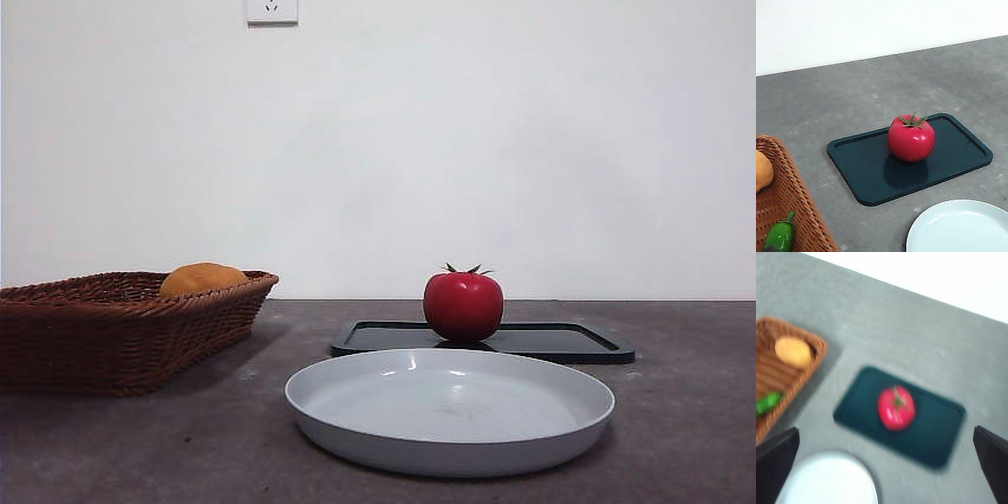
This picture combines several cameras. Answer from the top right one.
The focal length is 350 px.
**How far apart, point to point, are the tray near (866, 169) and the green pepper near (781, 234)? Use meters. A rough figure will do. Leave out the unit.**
0.19

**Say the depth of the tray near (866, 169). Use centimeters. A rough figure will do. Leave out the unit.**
58

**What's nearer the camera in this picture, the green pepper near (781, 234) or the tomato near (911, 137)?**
green pepper

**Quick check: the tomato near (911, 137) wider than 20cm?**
No

